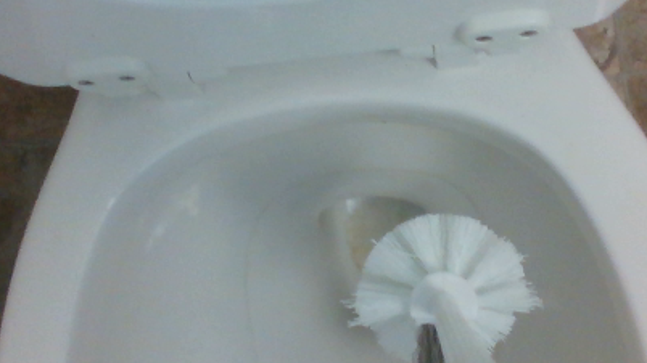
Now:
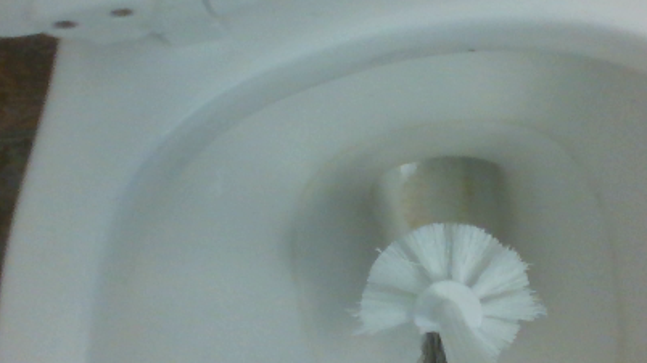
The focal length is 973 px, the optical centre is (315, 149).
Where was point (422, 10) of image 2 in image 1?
[346, 91]
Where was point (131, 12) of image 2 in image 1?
[133, 78]
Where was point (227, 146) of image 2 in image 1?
[200, 176]
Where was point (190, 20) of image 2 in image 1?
[176, 84]
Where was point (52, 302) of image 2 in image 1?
[56, 280]
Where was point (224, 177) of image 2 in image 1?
[196, 198]
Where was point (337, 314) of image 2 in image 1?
[279, 316]
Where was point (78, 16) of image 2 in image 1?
[95, 78]
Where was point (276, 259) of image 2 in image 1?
[233, 267]
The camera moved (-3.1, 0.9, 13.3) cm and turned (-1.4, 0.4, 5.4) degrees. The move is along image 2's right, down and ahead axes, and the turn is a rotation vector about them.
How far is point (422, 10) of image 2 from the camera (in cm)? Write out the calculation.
In image 1: (346, 91)
Lens distortion: small
Without the rotation = (346, 91) rotated by (1.4, -0.4, -5.4) degrees = (333, 65)
Disparity in x = 333 − 422 = -89 px
Pixels from centre = 333 − 315 = 18 px
Depth = (focal length × move right − pixels from centre × move ahead) ÷ disparity = (973 × (-3.1) − 18 × 13.3) ÷ (-89) = (-3016.3 − 239.4) ÷ (-89) = -3255.7 ÷ (-89) = 36.6 cm
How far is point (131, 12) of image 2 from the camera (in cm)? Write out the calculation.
In image 1: (133, 78)
Lens distortion: small
Without the rotation = (133, 78) rotated by (1.4, -0.4, -5.4) degrees = (119, 72)
Disparity in y = 72 − 12 = 60 px
Pixels from centre = 72 − 149 = -77 px
Depth = (focal length × move down − pixels from centre × move ahead) ÷ disparity = (973 × 0.9 − (-77) × 13.3) ÷ 60 = (875.7 − (-1024.1)) ÷ 60 = 1899.8 ÷ 60 = 31.7 cm
